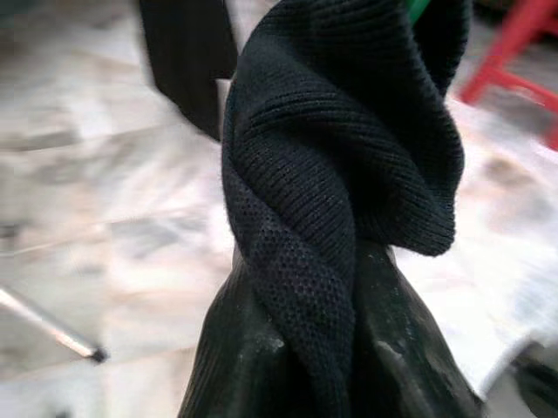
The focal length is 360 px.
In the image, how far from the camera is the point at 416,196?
2.49 inches

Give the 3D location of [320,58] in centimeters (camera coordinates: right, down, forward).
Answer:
(0.7, -2.8, 6.5)

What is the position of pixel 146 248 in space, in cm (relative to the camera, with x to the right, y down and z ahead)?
(-33.2, 9.9, 87.3)

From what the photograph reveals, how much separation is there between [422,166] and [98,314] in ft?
2.963

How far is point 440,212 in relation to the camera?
0.216 feet

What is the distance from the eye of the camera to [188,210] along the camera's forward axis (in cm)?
91.9

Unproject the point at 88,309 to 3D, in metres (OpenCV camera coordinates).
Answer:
(-0.444, 0.234, 0.815)

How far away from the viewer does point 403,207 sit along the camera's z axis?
64 millimetres

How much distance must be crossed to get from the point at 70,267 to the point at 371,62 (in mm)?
970

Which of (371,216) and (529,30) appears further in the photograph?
(529,30)

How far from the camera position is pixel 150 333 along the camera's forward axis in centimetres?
79.3

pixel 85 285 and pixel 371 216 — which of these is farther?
pixel 85 285

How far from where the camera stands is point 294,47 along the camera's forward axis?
7.0 cm

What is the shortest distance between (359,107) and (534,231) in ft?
3.387

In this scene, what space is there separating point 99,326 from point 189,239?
27.6 centimetres

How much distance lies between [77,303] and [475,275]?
3.079 feet

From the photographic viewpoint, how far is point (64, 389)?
76.3 cm

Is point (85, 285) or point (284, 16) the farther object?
point (85, 285)

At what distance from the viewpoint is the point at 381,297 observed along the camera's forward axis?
5.9cm

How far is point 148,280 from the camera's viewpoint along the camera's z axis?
2.749ft

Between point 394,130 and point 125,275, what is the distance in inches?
35.08
